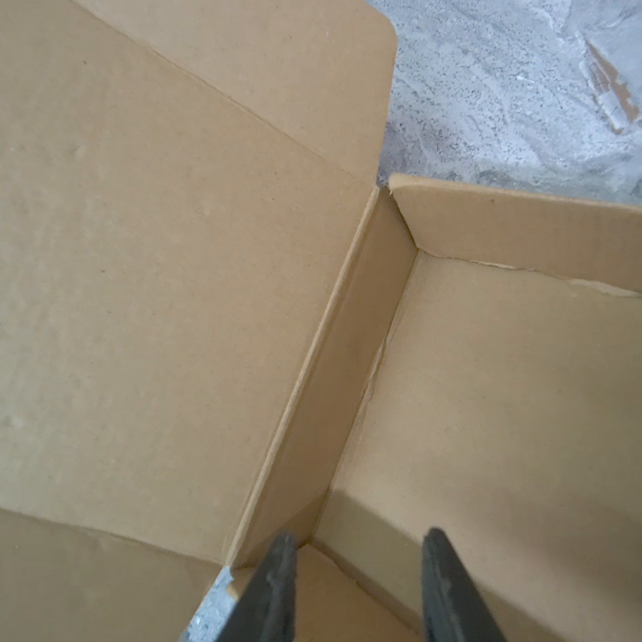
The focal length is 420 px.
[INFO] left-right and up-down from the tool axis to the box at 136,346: 0.064 m left, 0.022 m up
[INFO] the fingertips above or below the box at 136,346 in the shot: below
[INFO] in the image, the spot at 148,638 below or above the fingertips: below
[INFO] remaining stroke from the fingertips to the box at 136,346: 0.047 m
